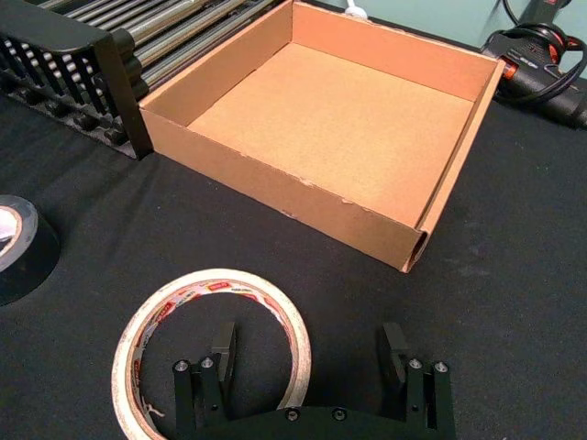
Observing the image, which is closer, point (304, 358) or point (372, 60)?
point (304, 358)

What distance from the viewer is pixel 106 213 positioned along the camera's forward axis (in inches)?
9.08

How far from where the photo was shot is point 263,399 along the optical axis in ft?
0.55

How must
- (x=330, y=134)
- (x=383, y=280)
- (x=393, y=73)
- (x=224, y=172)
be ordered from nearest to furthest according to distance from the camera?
(x=383, y=280) → (x=224, y=172) → (x=330, y=134) → (x=393, y=73)

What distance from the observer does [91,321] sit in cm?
18.8

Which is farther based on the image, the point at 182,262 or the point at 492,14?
the point at 492,14

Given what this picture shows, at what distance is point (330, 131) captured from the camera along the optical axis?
28.2 centimetres

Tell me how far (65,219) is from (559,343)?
29.3cm

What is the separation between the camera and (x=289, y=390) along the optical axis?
0.17 meters

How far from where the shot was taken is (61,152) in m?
0.26

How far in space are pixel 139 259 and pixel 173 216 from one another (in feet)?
0.12

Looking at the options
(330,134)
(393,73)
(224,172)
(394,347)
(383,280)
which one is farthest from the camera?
(393,73)

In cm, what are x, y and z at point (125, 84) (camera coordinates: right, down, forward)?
(-10.4, -8.6, 21.9)

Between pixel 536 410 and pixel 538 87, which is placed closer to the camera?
pixel 536 410

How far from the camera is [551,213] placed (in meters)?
0.24

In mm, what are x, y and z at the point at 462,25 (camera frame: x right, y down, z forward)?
(174, -209, 373)

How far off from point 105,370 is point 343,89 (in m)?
0.27

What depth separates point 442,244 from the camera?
0.22m

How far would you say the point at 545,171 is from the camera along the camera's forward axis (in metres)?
0.26

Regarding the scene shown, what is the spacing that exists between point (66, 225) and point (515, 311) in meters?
0.27

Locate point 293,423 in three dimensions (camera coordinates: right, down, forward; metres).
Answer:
(-0.001, 0.064, 0.116)

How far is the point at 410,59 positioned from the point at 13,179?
0.33 metres
